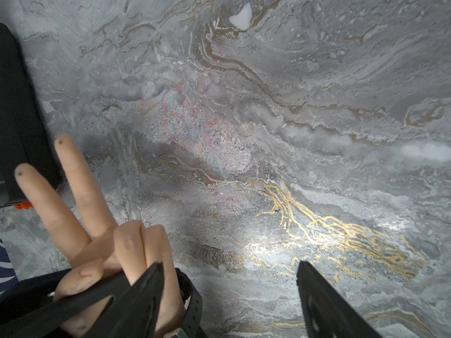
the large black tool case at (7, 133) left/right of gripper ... left
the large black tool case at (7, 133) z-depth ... 288 mm
